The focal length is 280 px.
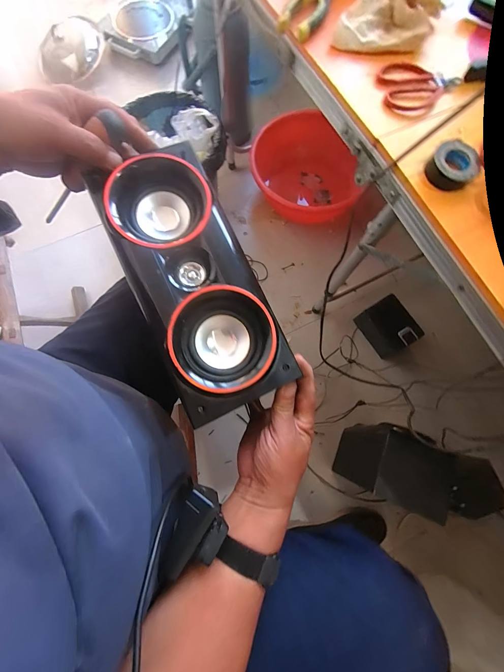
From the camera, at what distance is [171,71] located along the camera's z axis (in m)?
1.088

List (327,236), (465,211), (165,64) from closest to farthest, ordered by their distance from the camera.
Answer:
(465,211), (327,236), (165,64)

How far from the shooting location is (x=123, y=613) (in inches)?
7.59

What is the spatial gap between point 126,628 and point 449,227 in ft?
1.489

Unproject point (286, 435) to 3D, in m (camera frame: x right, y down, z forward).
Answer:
(0.034, 0.099, 0.283)

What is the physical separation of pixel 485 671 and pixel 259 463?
2.157ft

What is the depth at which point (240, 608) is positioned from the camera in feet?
0.789

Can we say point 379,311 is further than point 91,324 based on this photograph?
Yes

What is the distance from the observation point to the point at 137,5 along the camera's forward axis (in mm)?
1065

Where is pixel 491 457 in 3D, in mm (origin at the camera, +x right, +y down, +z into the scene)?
(540, 275, 639)

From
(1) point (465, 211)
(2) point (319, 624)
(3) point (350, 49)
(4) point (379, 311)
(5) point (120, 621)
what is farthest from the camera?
(4) point (379, 311)

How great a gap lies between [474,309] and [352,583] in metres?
0.326

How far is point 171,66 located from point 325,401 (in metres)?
1.341

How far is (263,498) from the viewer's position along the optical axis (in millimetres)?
281

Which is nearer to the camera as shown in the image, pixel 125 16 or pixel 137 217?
pixel 137 217

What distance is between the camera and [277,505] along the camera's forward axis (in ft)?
0.913

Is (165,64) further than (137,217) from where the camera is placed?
Yes

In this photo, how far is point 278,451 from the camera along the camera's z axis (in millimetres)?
278

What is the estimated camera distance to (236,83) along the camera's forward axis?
0.803 metres

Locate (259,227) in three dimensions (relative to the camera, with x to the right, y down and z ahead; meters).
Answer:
(0.026, -0.352, 0.923)

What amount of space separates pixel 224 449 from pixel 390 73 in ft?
2.551

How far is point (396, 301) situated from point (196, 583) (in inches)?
29.28

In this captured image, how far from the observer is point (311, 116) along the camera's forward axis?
34.09 inches
